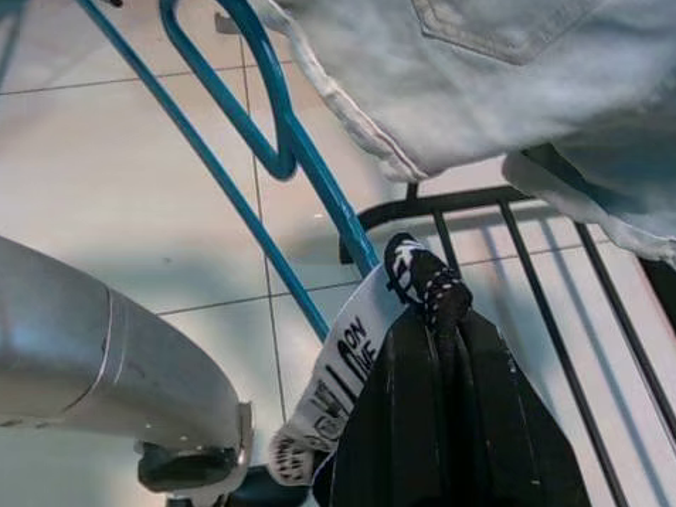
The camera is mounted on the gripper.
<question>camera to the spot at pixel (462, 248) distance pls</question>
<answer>93.0 centimeters.</answer>
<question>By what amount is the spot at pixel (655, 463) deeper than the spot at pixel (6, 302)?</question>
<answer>42.6 centimeters.</answer>
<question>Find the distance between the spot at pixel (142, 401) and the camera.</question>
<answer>37.5 centimeters.</answer>
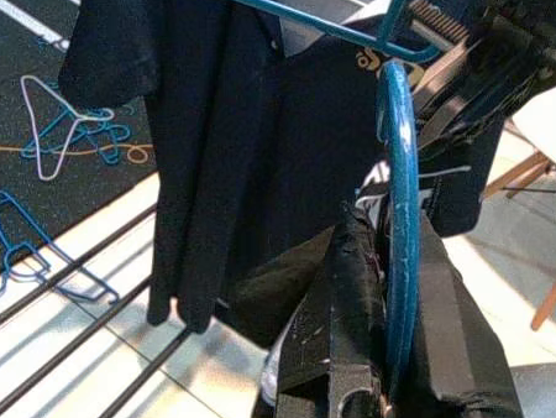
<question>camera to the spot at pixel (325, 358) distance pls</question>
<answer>6.7 centimeters.</answer>
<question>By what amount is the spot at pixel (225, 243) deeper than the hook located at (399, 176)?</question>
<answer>53.4 centimeters.</answer>
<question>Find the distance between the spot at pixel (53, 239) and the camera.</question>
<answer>98.5 centimeters.</answer>
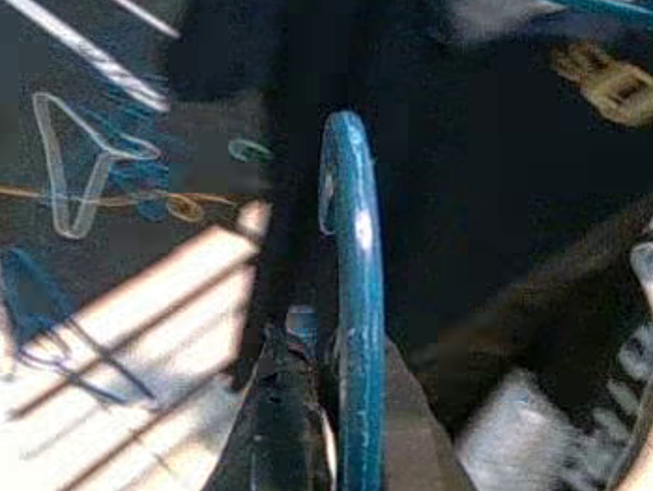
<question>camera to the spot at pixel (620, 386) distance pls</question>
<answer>45.5 centimeters.</answer>
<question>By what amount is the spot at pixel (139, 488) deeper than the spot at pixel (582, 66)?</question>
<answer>42.0 centimeters.</answer>
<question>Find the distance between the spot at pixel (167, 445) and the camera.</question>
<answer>92.4 centimeters.</answer>
